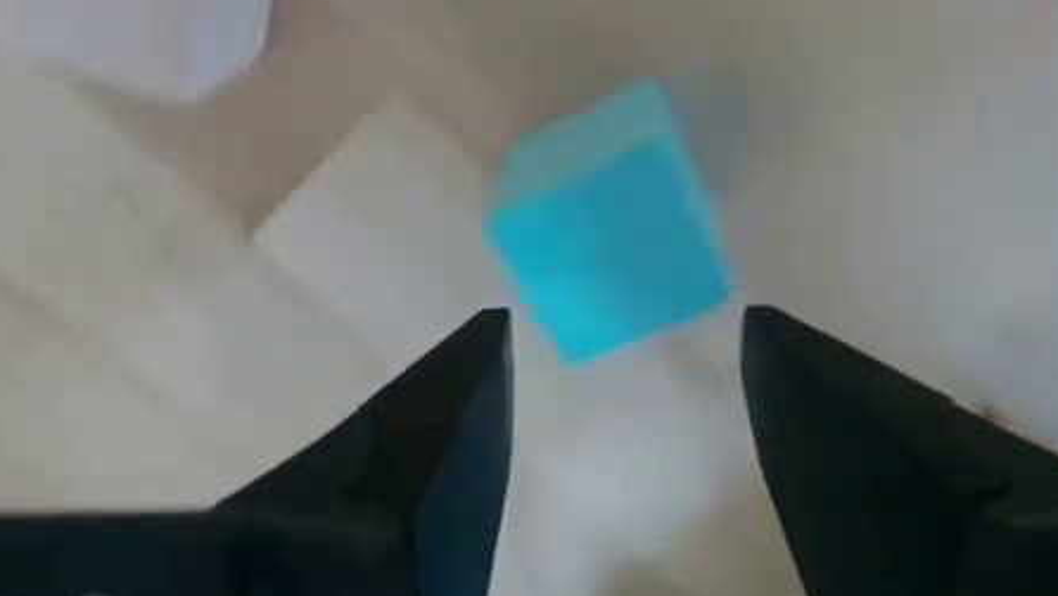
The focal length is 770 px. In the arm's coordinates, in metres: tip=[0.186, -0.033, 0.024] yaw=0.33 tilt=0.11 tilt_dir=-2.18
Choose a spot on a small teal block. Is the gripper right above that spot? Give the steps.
Small teal block: at (613, 255)
Spot straight below the gripper: (631, 339)
Error right in the image ≈ -0.003 m
Error up in the image ≈ 0.013 m
Image right, in the arm's axes = (cos(yaw), sin(yaw)) = (cos(0.33), sin(0.33)) = (0.946, 0.324)
Image up, in the arm's axes = (-sin(yaw), cos(yaw)) = (-0.324, 0.946)
Move = error right × image right + error up × image up = -0.003 × (0.946, 0.324) + 0.013 × (-0.324, 0.946) = (-0.007, 0.011) m
New position = tip + move = (0.186, -0.033) + (-0.007, 0.011) = (0.179, -0.022) m
Distance to move = √((-0.007)² + 0.011²) = 0.013 m
Lined up (within 0.02 m)? 0.013 < 0.02, so yes
